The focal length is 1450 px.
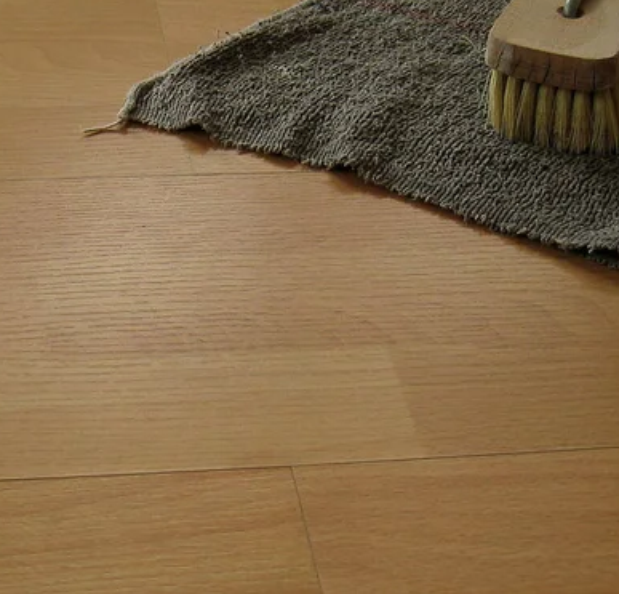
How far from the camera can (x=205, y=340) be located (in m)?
0.87

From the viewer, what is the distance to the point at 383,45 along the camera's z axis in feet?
3.66

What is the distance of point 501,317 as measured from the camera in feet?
2.93

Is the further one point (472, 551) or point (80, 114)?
point (80, 114)

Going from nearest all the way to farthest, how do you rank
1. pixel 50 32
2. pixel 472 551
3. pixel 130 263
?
pixel 472 551 → pixel 130 263 → pixel 50 32

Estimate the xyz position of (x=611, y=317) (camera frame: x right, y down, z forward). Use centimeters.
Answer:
(19, 1, 90)

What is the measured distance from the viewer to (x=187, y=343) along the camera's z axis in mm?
863

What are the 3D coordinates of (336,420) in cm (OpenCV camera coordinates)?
(2, 7, 82)

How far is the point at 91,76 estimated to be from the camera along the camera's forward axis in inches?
42.7

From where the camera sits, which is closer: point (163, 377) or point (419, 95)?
point (163, 377)

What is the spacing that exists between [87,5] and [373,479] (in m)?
0.55

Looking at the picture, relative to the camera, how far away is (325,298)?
0.90 meters

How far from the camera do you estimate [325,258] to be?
0.93 metres

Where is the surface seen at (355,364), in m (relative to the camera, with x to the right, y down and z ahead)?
(0.03, 0.04, 0.85)

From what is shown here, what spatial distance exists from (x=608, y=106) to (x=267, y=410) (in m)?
0.34

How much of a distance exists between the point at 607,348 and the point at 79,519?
0.33m

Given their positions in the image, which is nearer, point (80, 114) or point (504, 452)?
point (504, 452)

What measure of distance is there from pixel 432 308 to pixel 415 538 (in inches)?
7.4

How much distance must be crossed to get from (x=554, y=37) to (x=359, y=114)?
0.15 m

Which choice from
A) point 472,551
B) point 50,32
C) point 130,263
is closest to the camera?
point 472,551

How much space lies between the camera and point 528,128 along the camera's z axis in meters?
1.01

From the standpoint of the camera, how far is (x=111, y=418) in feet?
2.67

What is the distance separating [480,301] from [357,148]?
0.53ft
